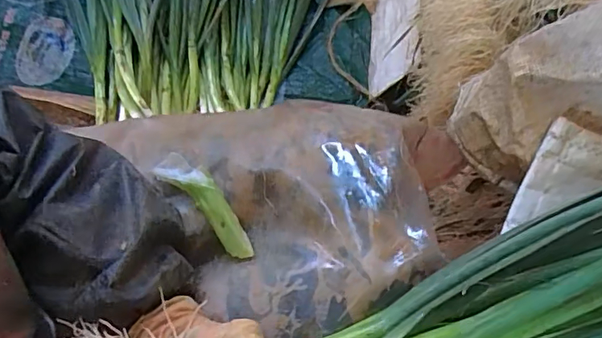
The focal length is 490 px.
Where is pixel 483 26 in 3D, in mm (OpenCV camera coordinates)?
(197, -154, 532)

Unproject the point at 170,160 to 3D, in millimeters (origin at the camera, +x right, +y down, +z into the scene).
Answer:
(-110, -7, 414)

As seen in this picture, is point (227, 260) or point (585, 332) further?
point (227, 260)

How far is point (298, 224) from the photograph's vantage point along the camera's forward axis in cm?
37.4

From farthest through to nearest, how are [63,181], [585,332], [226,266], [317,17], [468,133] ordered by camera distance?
[317,17], [468,133], [226,266], [63,181], [585,332]

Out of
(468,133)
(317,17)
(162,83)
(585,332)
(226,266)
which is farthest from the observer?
(317,17)

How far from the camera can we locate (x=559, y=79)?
376 mm

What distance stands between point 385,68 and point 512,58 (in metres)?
0.472

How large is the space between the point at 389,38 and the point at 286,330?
66.5 cm

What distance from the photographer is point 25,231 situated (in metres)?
0.327

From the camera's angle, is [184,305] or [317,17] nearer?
[184,305]

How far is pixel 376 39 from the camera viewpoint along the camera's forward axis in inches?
35.57

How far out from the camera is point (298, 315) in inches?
13.60

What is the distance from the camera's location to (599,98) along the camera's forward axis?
1.250 ft

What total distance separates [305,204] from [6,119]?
21.5 centimetres

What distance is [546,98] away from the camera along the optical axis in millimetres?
397

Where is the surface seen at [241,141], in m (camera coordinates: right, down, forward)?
(-0.050, -0.023, 0.417)

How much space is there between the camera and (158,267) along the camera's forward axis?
35.0 centimetres

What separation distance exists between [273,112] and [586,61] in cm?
24.7

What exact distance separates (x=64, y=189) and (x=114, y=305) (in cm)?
9.4

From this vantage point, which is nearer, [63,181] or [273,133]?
[63,181]

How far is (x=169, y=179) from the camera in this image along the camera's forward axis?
41.2cm

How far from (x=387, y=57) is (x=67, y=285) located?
0.646 m
